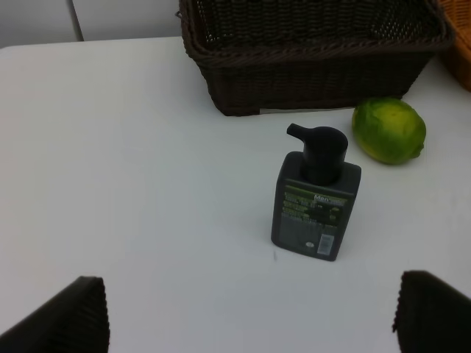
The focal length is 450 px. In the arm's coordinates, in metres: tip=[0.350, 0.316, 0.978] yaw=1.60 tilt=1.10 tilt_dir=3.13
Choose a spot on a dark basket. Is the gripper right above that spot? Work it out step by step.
Dark basket: pixel (274, 54)
Spot straight below the gripper: below the image
Gap right in the image ≈ 0.048 m
Gap up in the image ≈ 0.334 m
Image right, in the arm's axes = (cos(yaw), sin(yaw)) = (cos(1.60), sin(1.60)) = (-0.029, 1.000)
Image up, in the arm's axes = (-sin(yaw), cos(yaw)) = (-1.000, -0.029)
Move = gap right × image right + gap up × image up = 0.048 × (-0.029, 1.000) + 0.334 × (-1.000, -0.029) = (-0.335, 0.038) m
Target = tip + move = (0.350, 0.316) + (-0.335, 0.038) = (0.015, 0.354) m
Distance to move = √((-0.335)² + 0.038²) = 0.337 m
Lined up (within 0.02 m)? 0.337 ≥ 0.02, so no
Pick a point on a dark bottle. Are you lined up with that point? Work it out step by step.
Dark bottle: pixel (318, 185)
Spot straight below the gripper: below the image
Gap right in the image ≈ 0.072 m
Gap up in the image ≈ 0.161 m
Image right, in the arm's axes = (cos(yaw), sin(yaw)) = (cos(1.60), sin(1.60)) = (-0.029, 1.000)
Image up, in the arm's axes = (-sin(yaw), cos(yaw)) = (-1.000, -0.029)
Move = gap right × image right + gap up × image up = 0.072 × (-0.029, 1.000) + 0.161 × (-1.000, -0.029) = (-0.163, 0.067) m
Target = tip + move = (0.350, 0.316) + (-0.163, 0.067) = (0.187, 0.383) m
Distance to move = √((-0.163)² + 0.067²) = 0.176 m
Lined up (within 0.02 m)? 0.176 ≥ 0.02, so no
